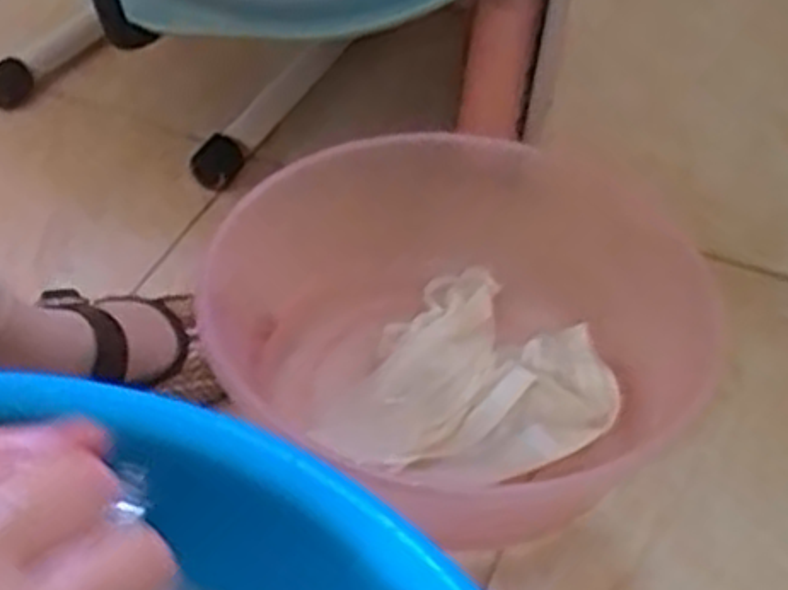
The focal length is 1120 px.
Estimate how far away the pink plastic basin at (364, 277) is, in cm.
69.7
